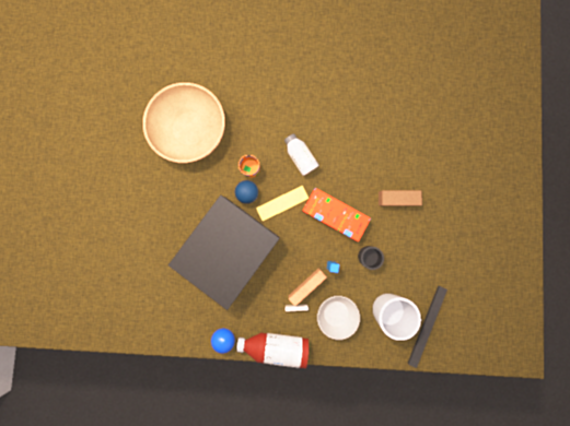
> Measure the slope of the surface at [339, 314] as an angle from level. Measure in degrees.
About 0°.
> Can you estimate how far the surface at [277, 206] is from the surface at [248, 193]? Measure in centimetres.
About 8.8cm.
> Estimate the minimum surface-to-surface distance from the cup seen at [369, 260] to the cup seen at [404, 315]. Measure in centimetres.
About 6.6cm.
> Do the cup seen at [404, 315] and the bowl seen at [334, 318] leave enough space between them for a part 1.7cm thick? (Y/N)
Y.
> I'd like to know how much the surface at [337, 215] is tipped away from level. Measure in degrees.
About 0°.
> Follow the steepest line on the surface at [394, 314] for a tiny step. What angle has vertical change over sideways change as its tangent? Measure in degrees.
About 1°.
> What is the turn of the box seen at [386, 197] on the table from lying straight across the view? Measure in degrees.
About 0°.
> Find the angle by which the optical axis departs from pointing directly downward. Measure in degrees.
About 2°.
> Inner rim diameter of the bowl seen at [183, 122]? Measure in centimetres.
About 18.1cm.
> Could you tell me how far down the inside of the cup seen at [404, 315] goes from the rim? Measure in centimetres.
About 8.9cm.
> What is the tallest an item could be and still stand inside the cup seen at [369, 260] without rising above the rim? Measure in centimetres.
About 3.9cm.
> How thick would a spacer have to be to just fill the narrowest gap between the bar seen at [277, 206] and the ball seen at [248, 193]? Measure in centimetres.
About 2.2cm.
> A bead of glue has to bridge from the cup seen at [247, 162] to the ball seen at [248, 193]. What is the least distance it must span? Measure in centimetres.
About 1.0cm.
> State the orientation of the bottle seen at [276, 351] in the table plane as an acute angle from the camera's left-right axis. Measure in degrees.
About 7°.
